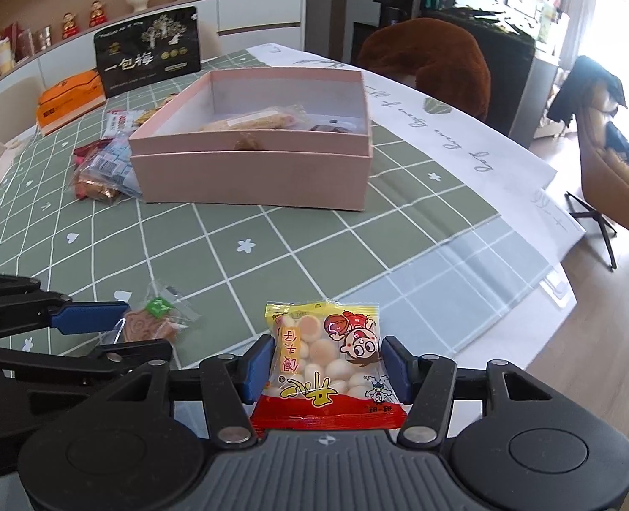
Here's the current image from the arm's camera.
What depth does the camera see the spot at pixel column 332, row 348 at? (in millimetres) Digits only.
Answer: 132
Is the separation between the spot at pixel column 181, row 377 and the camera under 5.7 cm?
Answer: No.
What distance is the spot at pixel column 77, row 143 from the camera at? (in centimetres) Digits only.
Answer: 37.4
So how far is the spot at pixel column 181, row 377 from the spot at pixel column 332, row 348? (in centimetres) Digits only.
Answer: 6.9
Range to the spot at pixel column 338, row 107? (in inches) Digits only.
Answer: 14.7
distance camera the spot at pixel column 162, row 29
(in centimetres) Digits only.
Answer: 48.7
